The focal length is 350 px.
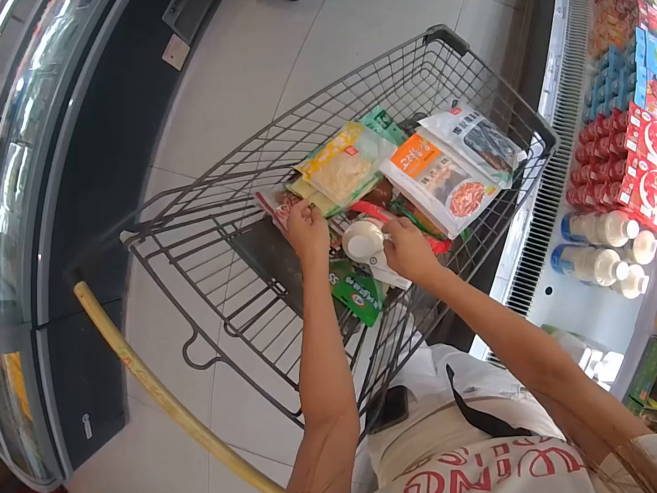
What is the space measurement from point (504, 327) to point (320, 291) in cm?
25.8

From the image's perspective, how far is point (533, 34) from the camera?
3.182 feet

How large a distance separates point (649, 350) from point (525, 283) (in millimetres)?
411

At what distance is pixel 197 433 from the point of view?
0.415 meters

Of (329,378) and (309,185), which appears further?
(309,185)

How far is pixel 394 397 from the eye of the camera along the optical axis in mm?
521

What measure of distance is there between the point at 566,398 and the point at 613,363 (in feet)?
1.630

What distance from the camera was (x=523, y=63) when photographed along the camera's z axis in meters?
1.018

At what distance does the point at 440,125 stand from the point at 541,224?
0.395 m

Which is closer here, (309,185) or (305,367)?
(305,367)

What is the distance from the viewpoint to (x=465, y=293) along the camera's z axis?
0.422 meters

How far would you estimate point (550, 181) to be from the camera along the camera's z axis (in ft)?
2.573

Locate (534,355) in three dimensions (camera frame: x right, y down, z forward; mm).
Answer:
(230, 128, 329)

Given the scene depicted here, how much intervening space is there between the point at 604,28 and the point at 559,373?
103.2 centimetres

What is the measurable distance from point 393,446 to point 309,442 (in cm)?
16.5

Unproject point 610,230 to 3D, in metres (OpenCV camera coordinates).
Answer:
(0.585, -0.034, 0.545)

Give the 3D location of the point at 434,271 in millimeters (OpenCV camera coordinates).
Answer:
(148, 35, 468)

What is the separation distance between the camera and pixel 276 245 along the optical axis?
0.718m

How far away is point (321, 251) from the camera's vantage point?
52.1cm

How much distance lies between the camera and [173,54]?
1.227m
